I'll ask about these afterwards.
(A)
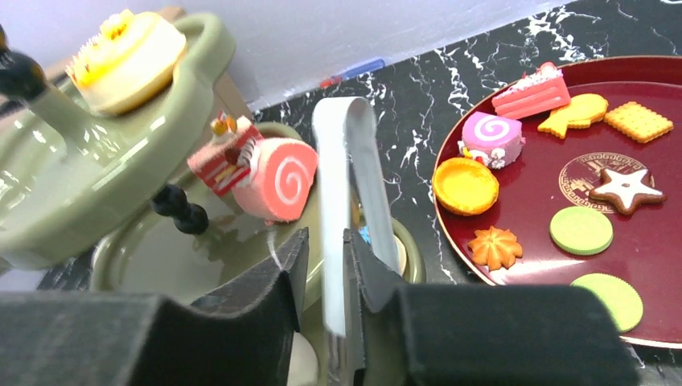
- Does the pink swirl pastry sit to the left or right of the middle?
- right
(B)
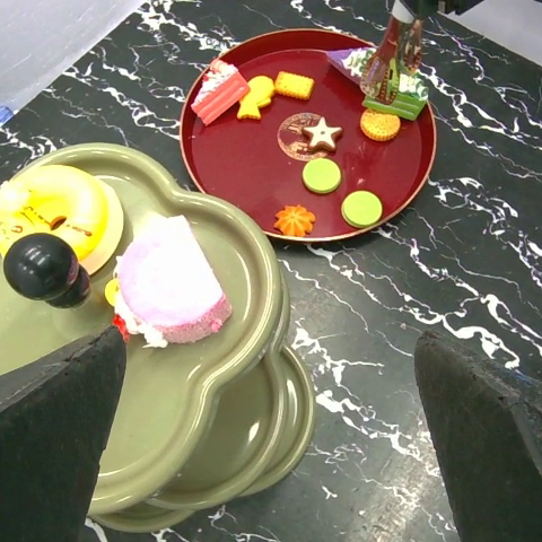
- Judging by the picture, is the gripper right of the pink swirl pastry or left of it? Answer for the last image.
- right
